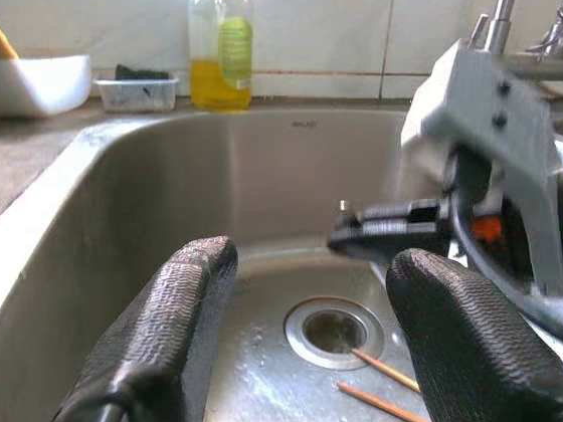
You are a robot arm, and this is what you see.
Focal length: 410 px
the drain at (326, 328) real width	10.3 centimetres
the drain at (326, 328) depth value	44.2 centimetres
